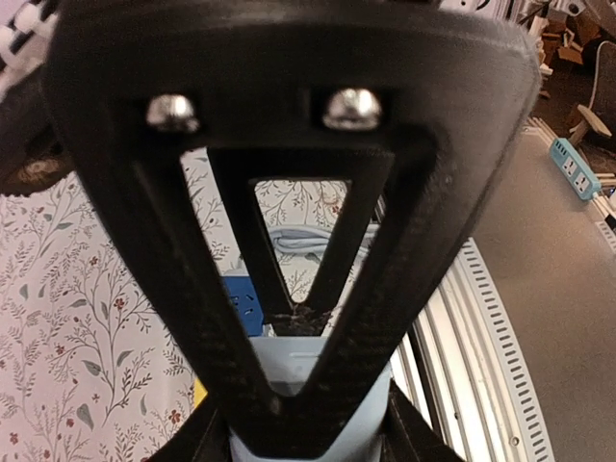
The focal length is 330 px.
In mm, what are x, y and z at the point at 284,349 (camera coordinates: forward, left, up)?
(81, 5, -32)

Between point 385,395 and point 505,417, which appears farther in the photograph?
point 505,417

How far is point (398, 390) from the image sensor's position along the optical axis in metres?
0.083

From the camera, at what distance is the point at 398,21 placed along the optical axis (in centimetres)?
3.0

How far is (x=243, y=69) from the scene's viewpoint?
32 mm

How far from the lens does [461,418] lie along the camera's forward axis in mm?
290

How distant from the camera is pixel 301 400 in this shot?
53 mm

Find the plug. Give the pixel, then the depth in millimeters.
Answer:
[360,421], 71 millimeters

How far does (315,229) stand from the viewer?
44.8 cm

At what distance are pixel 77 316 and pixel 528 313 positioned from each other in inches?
23.81

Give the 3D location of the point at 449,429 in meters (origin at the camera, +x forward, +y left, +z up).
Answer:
(0.284, -0.155, -0.220)

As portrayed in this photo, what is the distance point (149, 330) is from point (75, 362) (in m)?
0.112

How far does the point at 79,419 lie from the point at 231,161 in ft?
1.222

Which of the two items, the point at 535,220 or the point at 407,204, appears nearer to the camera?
the point at 407,204

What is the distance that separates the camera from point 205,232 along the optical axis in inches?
17.52

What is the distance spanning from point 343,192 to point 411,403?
434 millimetres

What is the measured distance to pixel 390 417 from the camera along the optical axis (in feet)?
0.243

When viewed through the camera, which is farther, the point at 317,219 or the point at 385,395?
the point at 317,219
